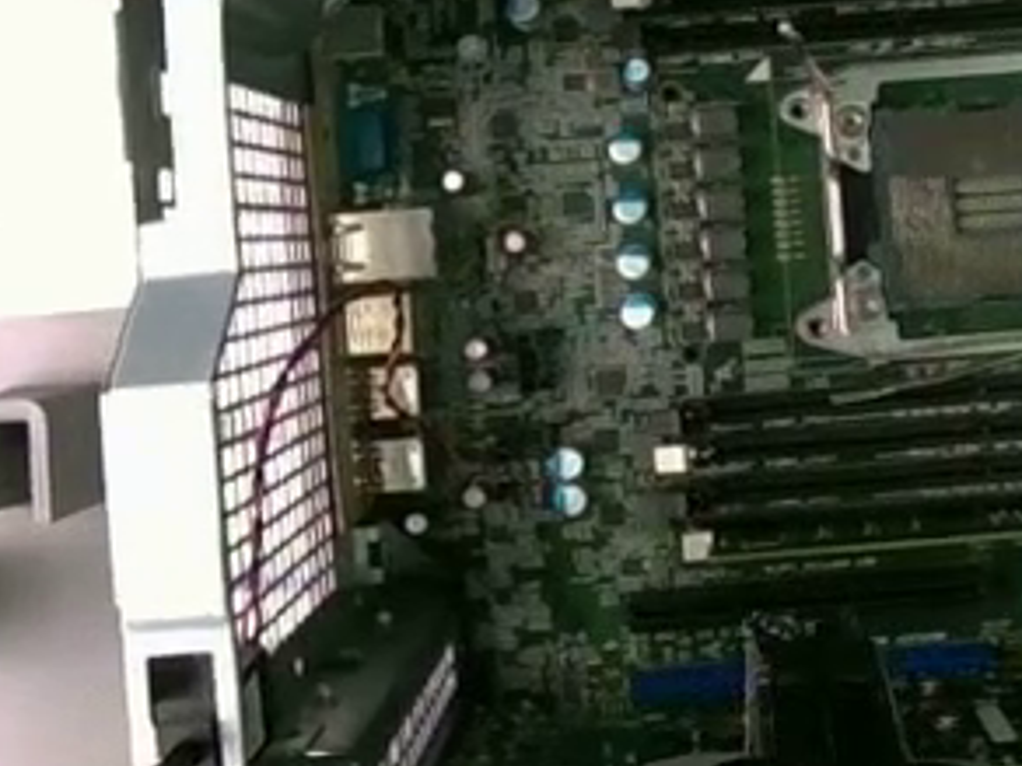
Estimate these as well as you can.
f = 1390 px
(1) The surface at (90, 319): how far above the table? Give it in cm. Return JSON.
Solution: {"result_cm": 0.0}
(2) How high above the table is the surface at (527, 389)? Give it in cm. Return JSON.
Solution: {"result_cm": 2.1}
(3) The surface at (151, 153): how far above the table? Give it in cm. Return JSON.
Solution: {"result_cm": 14.9}
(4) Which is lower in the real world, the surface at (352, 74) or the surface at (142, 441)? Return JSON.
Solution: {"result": "surface at (352, 74)"}
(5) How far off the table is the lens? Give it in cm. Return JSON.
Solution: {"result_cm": 36.8}
